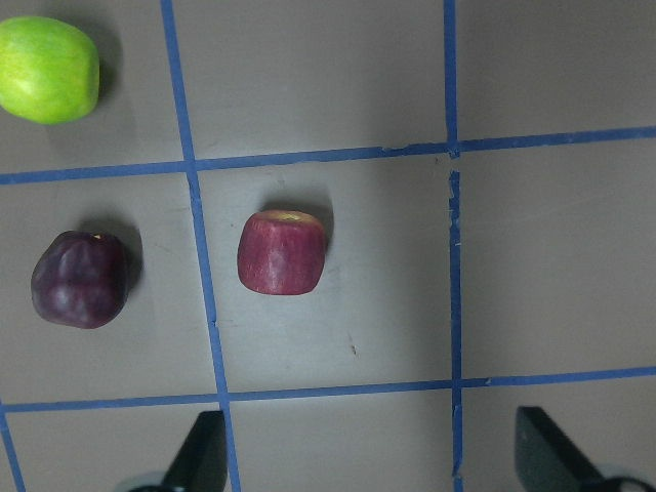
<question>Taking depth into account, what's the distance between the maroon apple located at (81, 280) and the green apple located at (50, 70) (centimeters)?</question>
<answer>~16.7cm</answer>
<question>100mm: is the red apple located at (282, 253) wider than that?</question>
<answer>No.</answer>
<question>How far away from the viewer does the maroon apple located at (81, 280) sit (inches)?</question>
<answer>Its depth is about 15.8in.</answer>
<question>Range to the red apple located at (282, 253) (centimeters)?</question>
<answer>The depth is 38.3cm.</answer>
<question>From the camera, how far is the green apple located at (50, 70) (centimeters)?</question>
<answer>The depth is 35.4cm.</answer>
